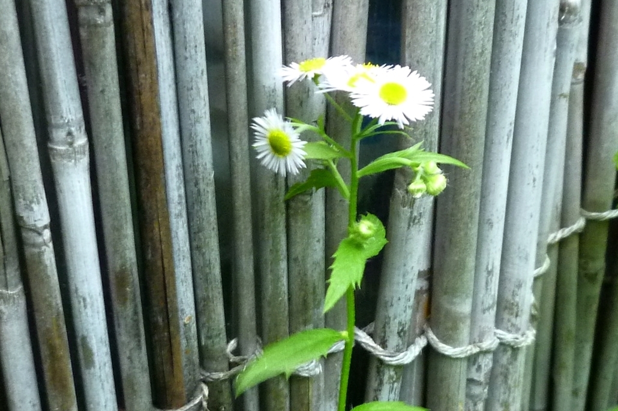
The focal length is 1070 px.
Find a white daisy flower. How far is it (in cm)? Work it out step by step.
Pixel: (393, 95)
Edge pixels: (350, 93), (432, 97)
Apparent size = √((432 - 350)² + (97 - 93)²) = 82 px
Physical size ≈ 2.0 cm
Distance from the camera = focal length · physical size / apparent size = 1070 · 2.0 / 82 = 26.1 cm
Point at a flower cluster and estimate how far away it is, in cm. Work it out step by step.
Pixel: (363, 93)
Edge pixels: (255, 135), (420, 75)
Apparent size = √((420 - 255)² + (135 - 75)²) = 176 px
Physical size ≈ 4.2 cm
Distance from the camera = focal length · physical size / apparent size = 1070 · 4.2 / 176 = 25.5 cm
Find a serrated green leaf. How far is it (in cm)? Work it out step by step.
Pixel: (407, 160)
Edge pixels: (357, 171), (468, 167)
Apparent size = √((468 - 357)² + (171 - 167)²) = 111 px
Physical size ≈ 2.7 cm
Distance from the camera = focal length · physical size / apparent size = 1070 · 2.7 / 111 = 26.0 cm
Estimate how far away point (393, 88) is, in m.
0.26
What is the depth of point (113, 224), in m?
0.26
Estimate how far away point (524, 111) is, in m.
0.29
